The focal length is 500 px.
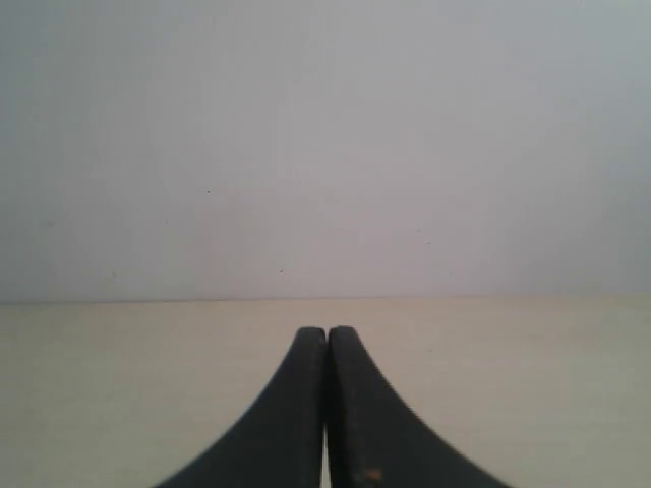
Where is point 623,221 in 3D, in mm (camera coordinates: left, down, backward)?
(-402, -3, -680)

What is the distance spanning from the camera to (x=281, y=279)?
73.0 centimetres

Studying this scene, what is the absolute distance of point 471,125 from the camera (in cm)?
64.9

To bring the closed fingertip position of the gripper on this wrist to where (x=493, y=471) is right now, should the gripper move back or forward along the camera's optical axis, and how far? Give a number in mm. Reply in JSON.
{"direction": "forward", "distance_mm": 285}

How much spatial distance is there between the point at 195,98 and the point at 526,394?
0.518m

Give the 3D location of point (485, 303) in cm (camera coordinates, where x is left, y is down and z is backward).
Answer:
(-22.4, 11.1, -69.6)

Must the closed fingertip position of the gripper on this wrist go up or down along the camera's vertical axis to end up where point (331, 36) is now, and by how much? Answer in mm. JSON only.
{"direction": "up", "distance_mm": 266}

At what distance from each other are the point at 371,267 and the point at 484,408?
0.275 m

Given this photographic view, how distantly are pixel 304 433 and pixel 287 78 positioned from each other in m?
0.608

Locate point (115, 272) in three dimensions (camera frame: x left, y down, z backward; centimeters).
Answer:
(30.5, 7.2, -73.9)

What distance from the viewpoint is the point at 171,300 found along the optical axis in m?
0.748

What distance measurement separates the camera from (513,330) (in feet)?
2.043

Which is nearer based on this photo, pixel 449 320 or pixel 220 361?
pixel 220 361

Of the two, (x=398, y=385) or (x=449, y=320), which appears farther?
(x=449, y=320)

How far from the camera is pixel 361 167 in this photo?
673mm

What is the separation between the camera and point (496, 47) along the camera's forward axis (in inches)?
24.31

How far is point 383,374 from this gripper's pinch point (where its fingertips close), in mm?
439

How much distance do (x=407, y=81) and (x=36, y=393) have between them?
54.7cm

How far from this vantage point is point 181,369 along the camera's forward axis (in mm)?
554

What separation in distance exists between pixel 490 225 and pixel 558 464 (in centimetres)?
34.3

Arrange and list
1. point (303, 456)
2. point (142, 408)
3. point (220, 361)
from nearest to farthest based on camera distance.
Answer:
point (303, 456), point (142, 408), point (220, 361)

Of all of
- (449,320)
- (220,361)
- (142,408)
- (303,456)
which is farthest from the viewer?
(449,320)

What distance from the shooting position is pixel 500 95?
63.5cm

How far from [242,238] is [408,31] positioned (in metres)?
0.351

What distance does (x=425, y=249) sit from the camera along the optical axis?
2.315 feet

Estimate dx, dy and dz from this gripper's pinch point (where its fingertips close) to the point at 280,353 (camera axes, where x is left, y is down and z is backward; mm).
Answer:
(51, 116, -458)
